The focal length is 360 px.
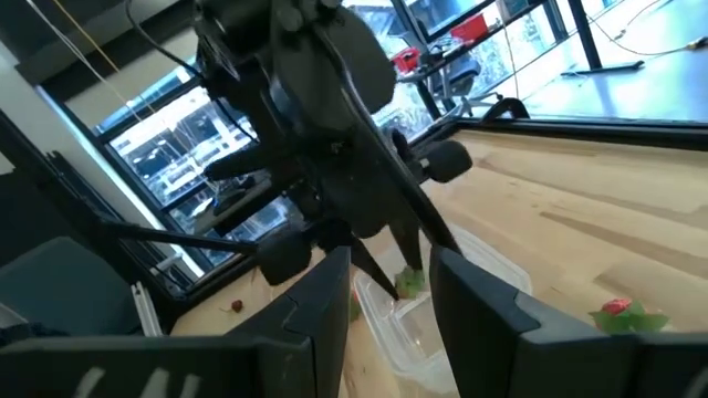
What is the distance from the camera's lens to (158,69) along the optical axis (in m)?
3.177

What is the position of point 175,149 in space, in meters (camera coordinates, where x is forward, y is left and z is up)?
(3.376, 1.747, 0.474)

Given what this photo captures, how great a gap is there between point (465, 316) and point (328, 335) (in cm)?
3.0

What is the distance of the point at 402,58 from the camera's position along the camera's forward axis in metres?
2.778

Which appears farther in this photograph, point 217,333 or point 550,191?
point 217,333

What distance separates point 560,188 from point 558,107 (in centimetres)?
262.6

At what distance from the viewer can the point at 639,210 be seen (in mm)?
331

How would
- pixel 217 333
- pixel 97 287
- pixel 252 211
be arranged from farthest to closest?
pixel 97 287, pixel 252 211, pixel 217 333

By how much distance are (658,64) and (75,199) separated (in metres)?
3.158

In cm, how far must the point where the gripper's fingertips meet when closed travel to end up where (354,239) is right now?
17.1

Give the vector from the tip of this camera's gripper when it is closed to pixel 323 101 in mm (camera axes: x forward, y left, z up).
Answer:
(86, 30, 72)

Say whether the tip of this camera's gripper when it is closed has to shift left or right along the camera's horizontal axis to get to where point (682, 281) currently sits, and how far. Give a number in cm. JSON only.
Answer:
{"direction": "right", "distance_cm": 22.2}

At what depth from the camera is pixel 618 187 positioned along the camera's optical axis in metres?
0.371

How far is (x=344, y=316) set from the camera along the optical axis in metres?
0.089

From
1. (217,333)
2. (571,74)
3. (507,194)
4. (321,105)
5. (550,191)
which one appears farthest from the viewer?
(571,74)

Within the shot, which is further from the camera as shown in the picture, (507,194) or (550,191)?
(507,194)

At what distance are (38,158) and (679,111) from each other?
252.8cm

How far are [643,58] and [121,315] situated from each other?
3.674m

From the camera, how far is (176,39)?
313.4 centimetres

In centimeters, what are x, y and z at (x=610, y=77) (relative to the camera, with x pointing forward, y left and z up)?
(258.1, -181.2, 88.6)

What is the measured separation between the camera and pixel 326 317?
0.068 meters

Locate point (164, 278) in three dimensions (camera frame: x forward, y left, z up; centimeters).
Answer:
(78.9, 43.4, -17.3)

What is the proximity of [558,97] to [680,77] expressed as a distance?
0.801 metres

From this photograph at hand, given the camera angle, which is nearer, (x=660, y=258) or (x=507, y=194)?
(x=660, y=258)

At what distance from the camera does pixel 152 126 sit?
328.4 centimetres

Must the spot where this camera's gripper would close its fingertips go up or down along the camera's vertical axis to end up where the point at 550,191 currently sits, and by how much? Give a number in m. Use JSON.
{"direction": "up", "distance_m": 0.028}

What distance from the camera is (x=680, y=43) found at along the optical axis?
94.58 inches
